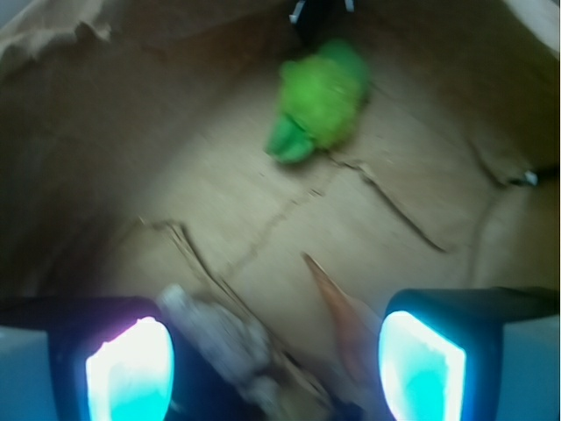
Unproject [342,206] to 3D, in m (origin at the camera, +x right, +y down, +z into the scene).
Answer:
(0.045, -0.005, 0.171)

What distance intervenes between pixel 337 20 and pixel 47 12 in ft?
0.512

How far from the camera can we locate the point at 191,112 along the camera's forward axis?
175 millimetres

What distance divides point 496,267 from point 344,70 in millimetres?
136

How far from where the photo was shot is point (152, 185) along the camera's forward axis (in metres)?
0.177

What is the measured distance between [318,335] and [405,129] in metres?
0.134

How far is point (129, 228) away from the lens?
176 mm

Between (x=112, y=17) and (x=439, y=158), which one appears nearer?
(x=112, y=17)

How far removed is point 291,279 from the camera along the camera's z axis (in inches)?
6.44

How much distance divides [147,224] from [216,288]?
58 mm

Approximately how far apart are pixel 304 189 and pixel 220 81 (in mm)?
84

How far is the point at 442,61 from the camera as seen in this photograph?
0.149 metres

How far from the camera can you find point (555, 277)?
0.146 metres

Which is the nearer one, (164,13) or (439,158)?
(164,13)

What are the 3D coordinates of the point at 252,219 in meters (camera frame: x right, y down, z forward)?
(-0.008, 0.003, 0.173)

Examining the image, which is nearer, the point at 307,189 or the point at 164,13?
the point at 164,13

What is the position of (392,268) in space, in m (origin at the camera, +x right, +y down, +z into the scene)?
(0.070, 0.030, 0.159)

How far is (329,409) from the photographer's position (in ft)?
0.465

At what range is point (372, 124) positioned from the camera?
18.0 cm

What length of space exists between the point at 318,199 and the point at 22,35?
151 mm

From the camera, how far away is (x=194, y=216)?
17.6 centimetres
